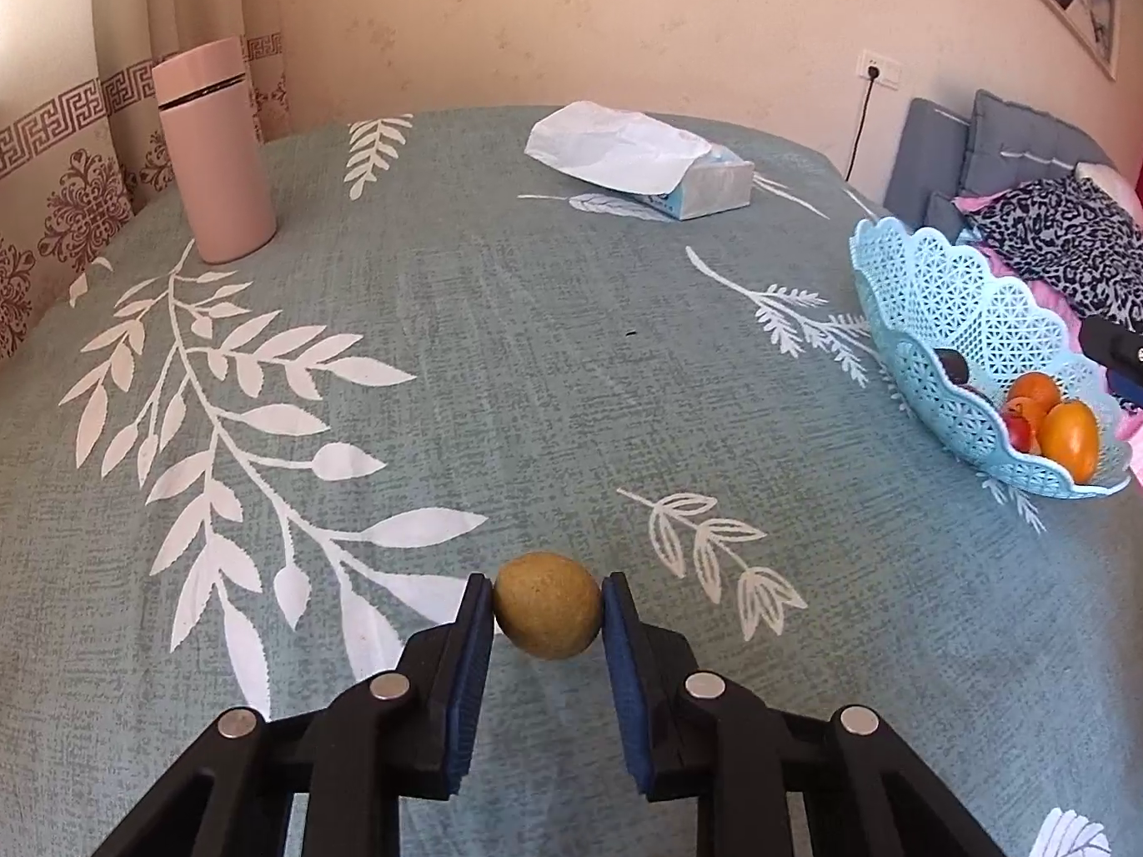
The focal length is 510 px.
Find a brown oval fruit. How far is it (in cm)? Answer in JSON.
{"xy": [544, 598], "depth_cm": 11.5}
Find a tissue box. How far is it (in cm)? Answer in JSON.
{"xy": [716, 183], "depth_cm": 32.3}
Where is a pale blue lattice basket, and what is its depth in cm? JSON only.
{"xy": [929, 293], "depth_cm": 26.5}
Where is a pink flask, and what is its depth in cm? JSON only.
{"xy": [202, 89], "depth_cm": 19.9}
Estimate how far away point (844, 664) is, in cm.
13.7
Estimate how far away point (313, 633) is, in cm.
14.1
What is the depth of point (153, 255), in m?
0.298
